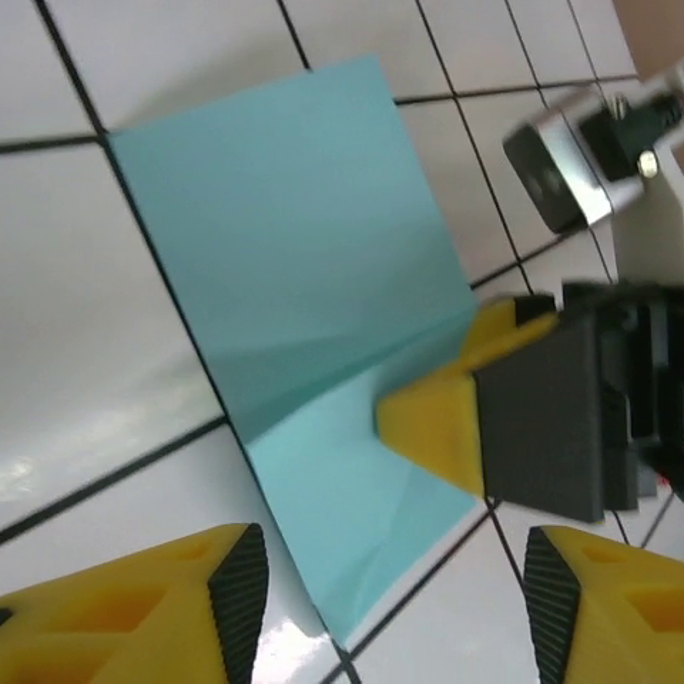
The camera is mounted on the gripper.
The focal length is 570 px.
Estimate the vertical offset, in the gripper's frame, from the end-effector axis to the turquoise paper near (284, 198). -> Should be 1 inch up.
Robot, how far forward along the tool axis is the turquoise paper from your fingertips? -> The turquoise paper: 6 inches.
